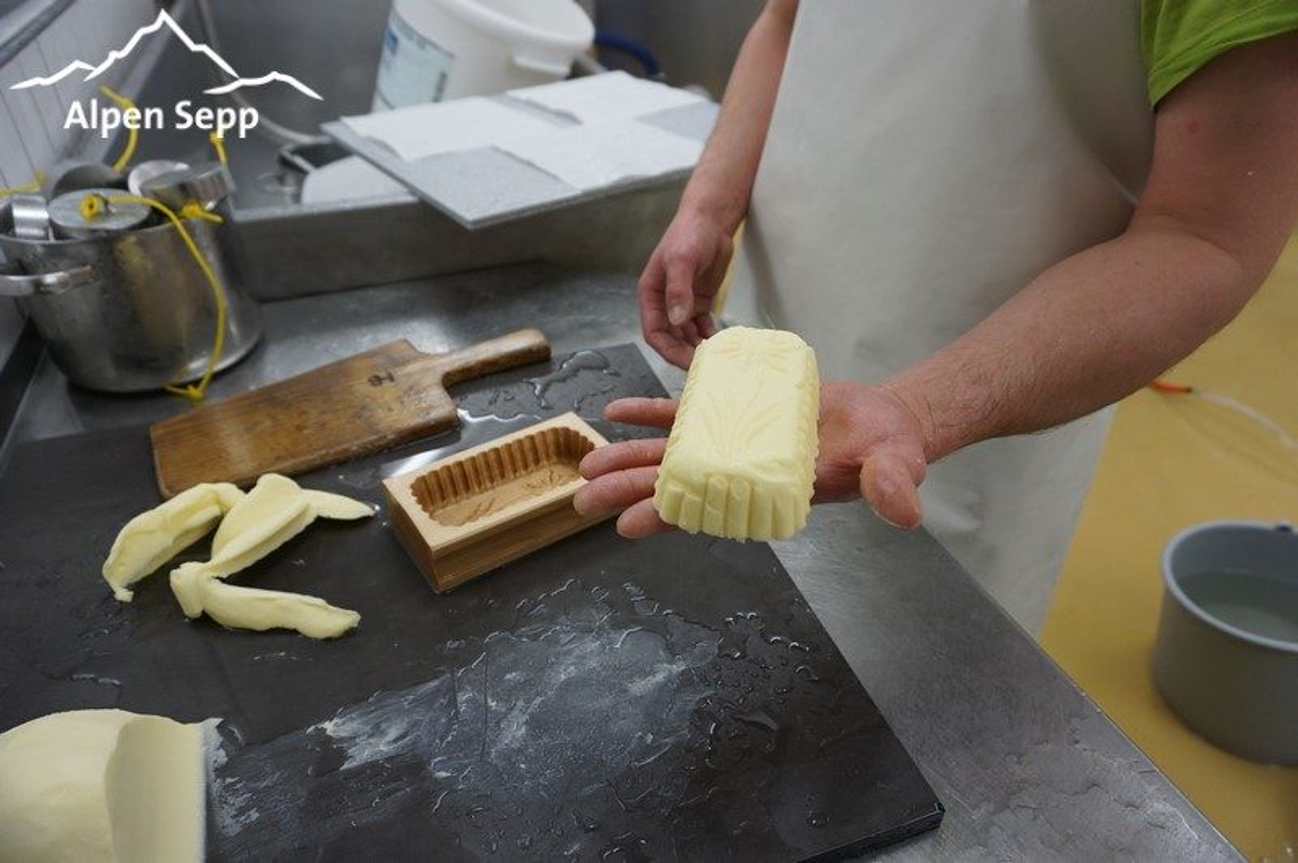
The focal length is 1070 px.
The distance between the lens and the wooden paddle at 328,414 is thirty-two inches.
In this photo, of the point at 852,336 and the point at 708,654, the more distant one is the point at 852,336.
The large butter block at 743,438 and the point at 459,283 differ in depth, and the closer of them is the large butter block at 743,438.
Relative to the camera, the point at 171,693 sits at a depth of twenty-five inches.
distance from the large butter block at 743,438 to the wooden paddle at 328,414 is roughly fifteen inches
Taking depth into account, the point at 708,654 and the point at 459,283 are twenty inches apart.
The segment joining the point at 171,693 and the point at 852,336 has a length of twenty inches.
